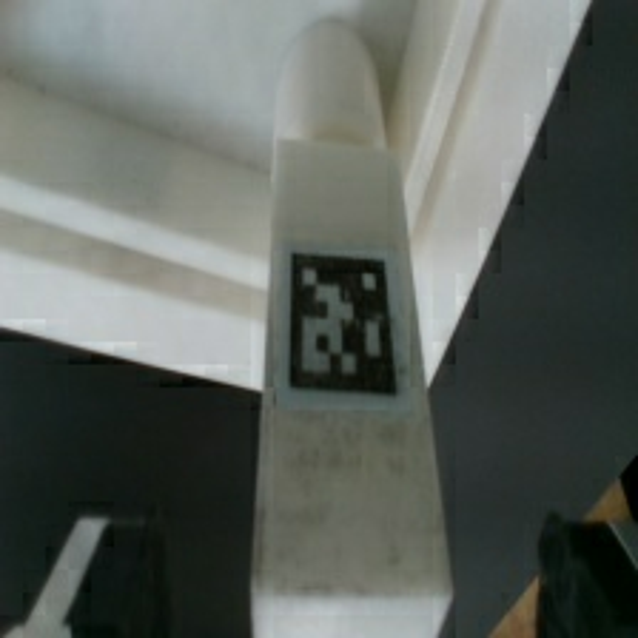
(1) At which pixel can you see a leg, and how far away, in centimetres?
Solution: (343, 400), 8 cm
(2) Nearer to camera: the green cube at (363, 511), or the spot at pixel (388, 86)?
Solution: This image doesn't seem to have a green cube in it.
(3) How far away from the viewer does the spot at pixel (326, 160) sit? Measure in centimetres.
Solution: 11 cm
